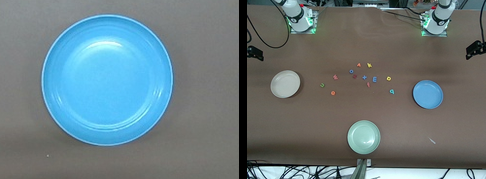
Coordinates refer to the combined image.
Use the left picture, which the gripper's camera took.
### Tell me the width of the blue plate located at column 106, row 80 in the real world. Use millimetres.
roughly 198 millimetres

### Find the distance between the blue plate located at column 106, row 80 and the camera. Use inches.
I'd say 22.9 inches.

